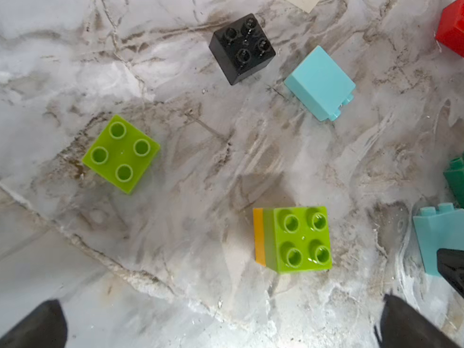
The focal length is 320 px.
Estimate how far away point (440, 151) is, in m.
0.249
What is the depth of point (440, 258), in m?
0.185
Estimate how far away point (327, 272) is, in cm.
21.1
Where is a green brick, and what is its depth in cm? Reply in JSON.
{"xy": [121, 153], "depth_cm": 17.8}
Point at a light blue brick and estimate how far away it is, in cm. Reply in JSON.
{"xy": [317, 82], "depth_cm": 21.9}
